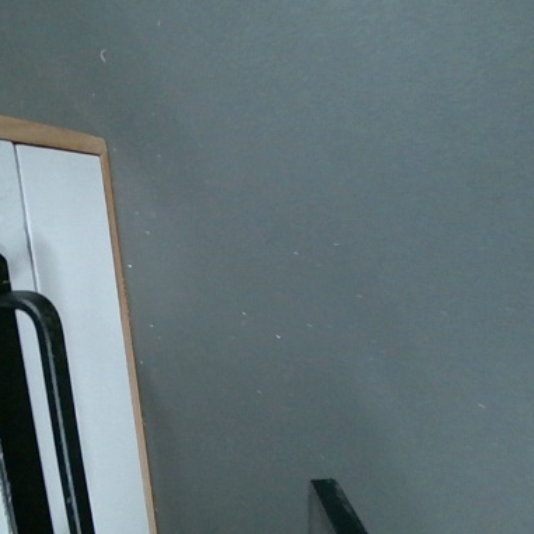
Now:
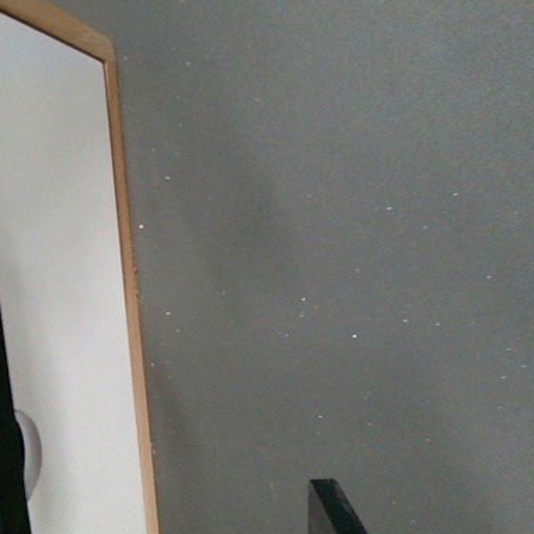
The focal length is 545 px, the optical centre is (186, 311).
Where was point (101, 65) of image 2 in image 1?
[98, 158]
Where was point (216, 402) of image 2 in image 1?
[188, 387]
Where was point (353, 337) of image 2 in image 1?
[277, 338]
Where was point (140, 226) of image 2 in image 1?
[129, 265]
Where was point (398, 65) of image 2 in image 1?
[296, 162]
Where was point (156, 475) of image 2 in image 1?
[147, 441]
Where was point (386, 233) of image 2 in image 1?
[294, 270]
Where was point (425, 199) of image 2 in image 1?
[317, 248]
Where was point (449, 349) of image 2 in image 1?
[338, 345]
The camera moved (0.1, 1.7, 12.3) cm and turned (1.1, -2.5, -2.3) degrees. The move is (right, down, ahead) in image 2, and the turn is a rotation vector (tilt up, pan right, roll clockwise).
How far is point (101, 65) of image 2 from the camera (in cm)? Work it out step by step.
Match in image 1: (98, 158)
Lens distortion: small
Corrected for the turn = (98, 158) rotated by (-1.1, 2.5, 2.3) degrees = (129, 167)
Parallax in y = 167 - 65 = 102 px
Pixels from centre = 167 - 311 = -144 px
Depth = (focal length · move down - pixels from centre · move ahead) / parallax = (545 · 1.7 - (-144) · 12.3) / 102 = (926.5 - (-1771.2)) / 102 = 2697.7 / 102 = 26.4 cm
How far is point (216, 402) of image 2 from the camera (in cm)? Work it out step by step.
Match in image 1: (188, 387)
Lens distortion: small
Corrected for the turn = (188, 387) rotated by (-1.1, 2.5, 2.3) degrees = (209, 398)
Parallax in x = 209 - 216 = -7 px, too small to triangulate
Depth by eye ≈ 28.7 cm
